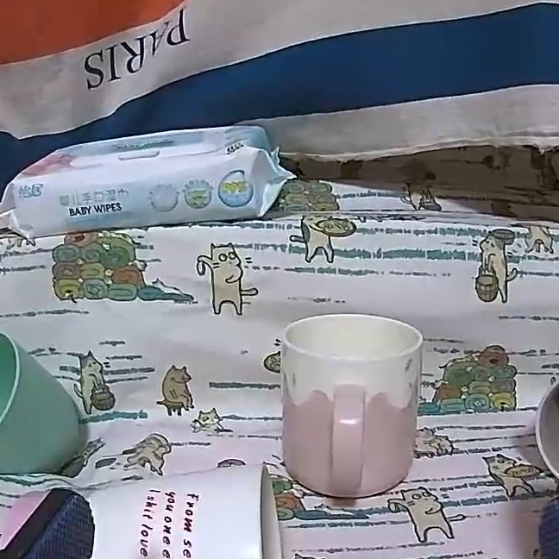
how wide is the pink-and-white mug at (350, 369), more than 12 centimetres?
No.
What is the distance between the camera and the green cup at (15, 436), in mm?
That's 296 millimetres.
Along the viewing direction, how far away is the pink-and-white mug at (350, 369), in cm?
Maybe 27.4 centimetres.
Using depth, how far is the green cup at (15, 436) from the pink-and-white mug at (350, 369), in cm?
Looks like 21.5 centimetres.
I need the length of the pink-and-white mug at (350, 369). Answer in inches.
Somewhere around 4.6 inches.
